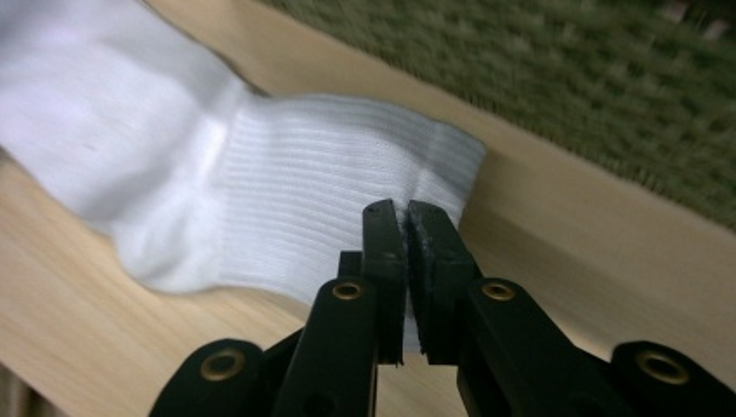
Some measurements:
Does the gap between the lens and the point at <634, 299> exceed 200 millimeters? Reply YES or NO.

NO

As seen in the photo, which lies farther from the camera: the point at <712, 198> or the point at <455, 310>?

The point at <712, 198> is more distant.

i need the depth for the point at <729, 219>
Roughly is fine.

Close to 132 millimeters.

How far away from the viewer does the point at <177, 120> sit? Roughly is fine.

The point at <177, 120> sits about 143 millimeters away.

If I drew a straight line from the point at <729, 219> to the point at <634, 299>, how long would it be? Roughly is fine.

They're about 42 millimeters apart.

Please report the distance between the lens and the point at <514, 334>. Roughly is fine.

The camera is 59 millimeters from the point at <514, 334>.

Depth to the point at <245, 291>, please. Roughly is fine.

Close to 151 millimeters.

